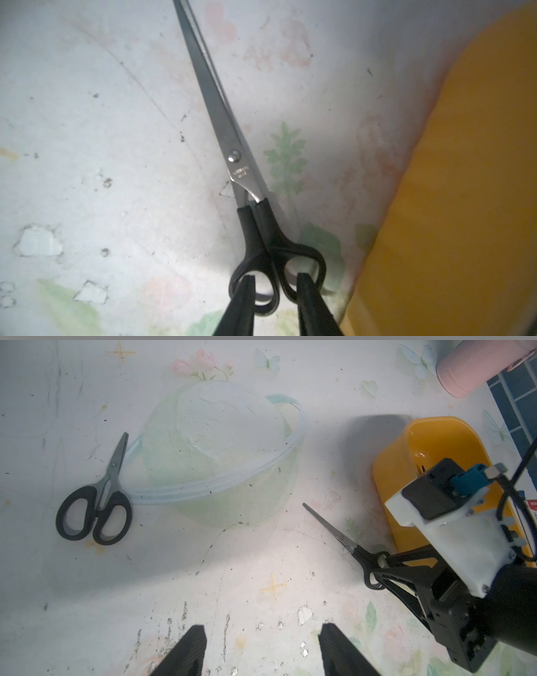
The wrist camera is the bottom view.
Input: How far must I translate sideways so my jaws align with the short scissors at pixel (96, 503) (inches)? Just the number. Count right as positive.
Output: -6.6
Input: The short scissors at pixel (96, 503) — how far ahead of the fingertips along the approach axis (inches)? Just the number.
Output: 4.4
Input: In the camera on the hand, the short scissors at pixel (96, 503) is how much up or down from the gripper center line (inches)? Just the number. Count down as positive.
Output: -0.7
